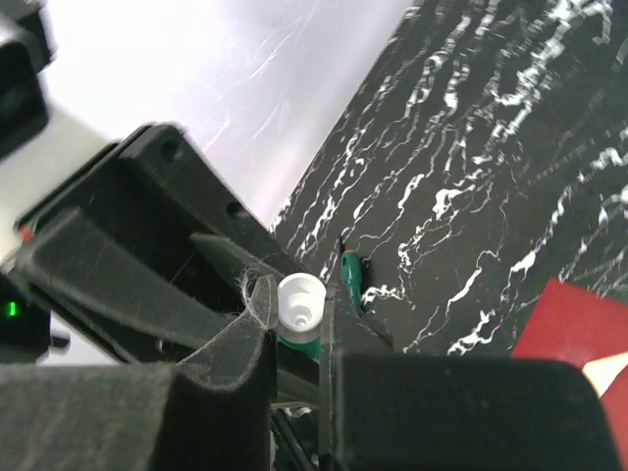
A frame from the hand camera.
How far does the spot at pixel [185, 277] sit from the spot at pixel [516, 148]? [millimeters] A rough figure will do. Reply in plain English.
Somewhere around 413 mm.
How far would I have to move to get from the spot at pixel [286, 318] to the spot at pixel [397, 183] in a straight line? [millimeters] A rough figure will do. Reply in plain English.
About 478 mm, straight-line.
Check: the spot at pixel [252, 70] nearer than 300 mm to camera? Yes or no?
no
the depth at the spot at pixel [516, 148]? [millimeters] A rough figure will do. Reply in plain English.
Looks like 462 mm.
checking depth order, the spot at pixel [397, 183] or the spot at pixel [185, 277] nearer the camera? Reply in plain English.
It looks like the spot at pixel [185, 277] is nearer.
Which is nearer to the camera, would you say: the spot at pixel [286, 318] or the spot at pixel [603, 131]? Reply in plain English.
The spot at pixel [286, 318] is nearer the lens.
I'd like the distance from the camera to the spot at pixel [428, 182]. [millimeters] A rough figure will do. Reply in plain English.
531 mm.
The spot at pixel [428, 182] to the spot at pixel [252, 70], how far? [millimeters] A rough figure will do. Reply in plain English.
My estimate is 307 mm.
